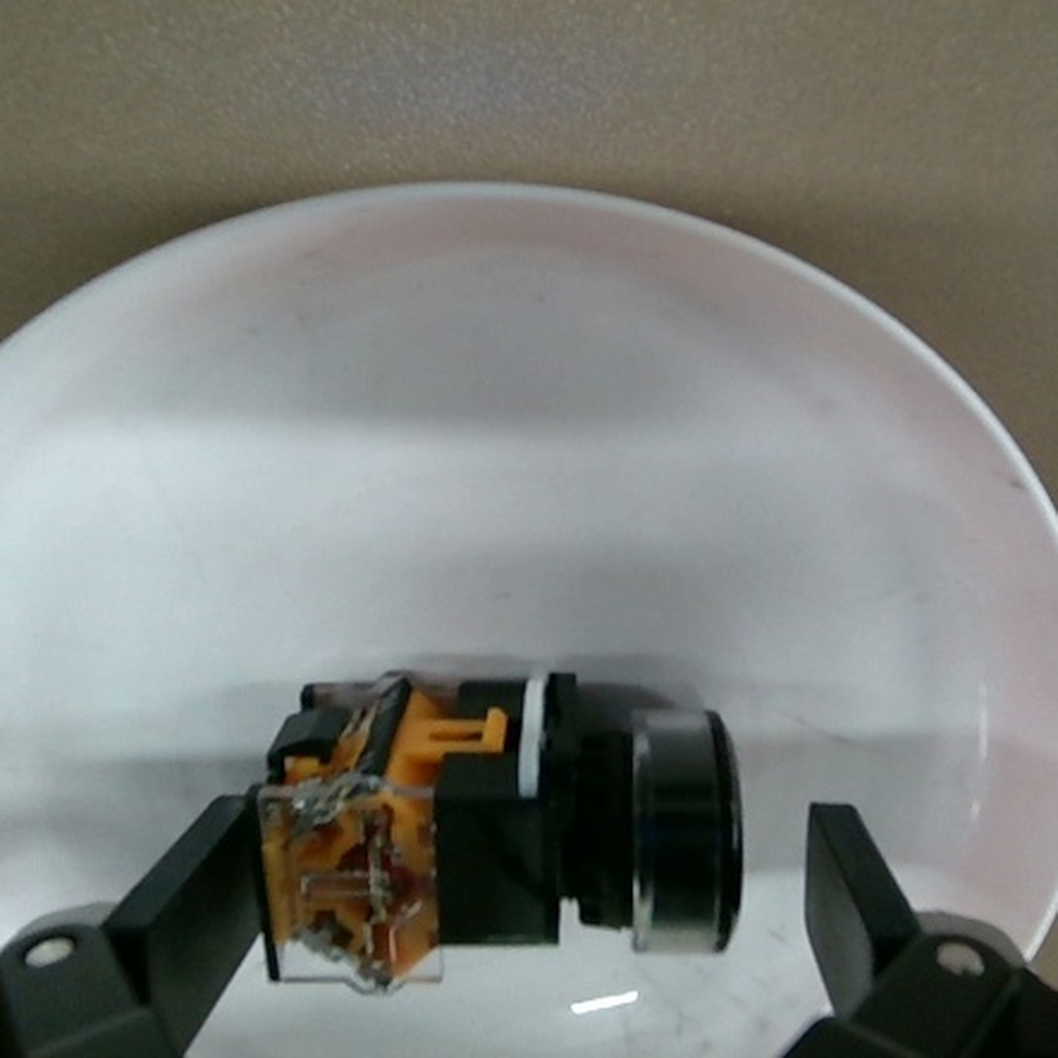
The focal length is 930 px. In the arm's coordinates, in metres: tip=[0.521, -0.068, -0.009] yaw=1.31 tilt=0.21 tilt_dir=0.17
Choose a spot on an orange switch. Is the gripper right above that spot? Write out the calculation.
Orange switch: pixel (493, 832)
Spot straight below the gripper: (544, 825)
Gap right in the picture ~ -0.008 m
Gap up in the picture ~ 0.025 m
Picture right, in the arm's axes = (cos(yaw), sin(yaw)) = (cos(1.31), sin(1.31)) = (0.258, 0.966)
Picture up, in the arm's axes = (-sin(yaw), cos(yaw)) = (-0.966, 0.258)
Move = gap right * picture right + gap up * picture up = -0.008 * (0.258, 0.966) + 0.025 * (-0.966, 0.258) = (-0.026, -0.001) m
Target = tip + move = (0.521, -0.068) + (-0.026, -0.001) = (0.495, -0.069) m
Length of the move = sqrt((-0.026)**2 + (-0.001)**2) = 0.026 m
Lined up (within 0.02 m)? 0.026 >= 0.02, so no
